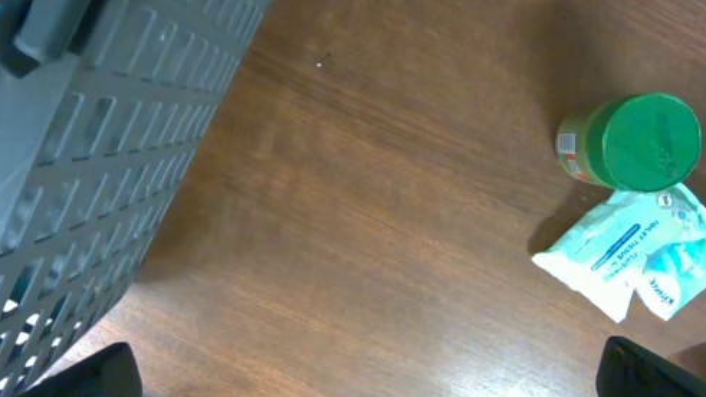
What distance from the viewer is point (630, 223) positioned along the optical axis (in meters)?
0.357

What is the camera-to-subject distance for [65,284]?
0.815 feet

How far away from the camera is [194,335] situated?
41.6 centimetres

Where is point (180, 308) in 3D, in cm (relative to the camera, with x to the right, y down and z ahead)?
(-15.0, 9.6, 41.3)

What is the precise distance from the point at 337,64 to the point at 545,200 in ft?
0.681

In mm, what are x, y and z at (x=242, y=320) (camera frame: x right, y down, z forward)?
(-97, 106, 412)

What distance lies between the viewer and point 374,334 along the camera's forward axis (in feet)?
1.339

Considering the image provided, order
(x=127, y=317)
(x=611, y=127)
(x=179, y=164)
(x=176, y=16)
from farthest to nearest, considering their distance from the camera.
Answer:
(x=127, y=317), (x=179, y=164), (x=611, y=127), (x=176, y=16)

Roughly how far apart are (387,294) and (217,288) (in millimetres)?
147

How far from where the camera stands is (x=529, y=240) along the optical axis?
0.392m

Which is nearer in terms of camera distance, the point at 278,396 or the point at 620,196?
the point at 620,196

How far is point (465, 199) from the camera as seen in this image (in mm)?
390

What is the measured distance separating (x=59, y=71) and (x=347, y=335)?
1.047 ft

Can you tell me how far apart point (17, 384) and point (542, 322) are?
0.375 meters

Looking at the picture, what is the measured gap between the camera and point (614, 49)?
37.0 cm

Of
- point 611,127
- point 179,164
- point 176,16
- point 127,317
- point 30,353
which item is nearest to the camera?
point 176,16

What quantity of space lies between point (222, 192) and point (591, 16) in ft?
1.102

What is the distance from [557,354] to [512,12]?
0.294 metres

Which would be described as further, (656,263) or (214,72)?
(656,263)

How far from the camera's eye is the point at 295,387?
0.418 metres

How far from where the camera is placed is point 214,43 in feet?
0.914

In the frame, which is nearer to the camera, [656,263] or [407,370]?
[656,263]

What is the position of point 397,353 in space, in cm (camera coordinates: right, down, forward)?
(4.0, 13.6, 40.9)
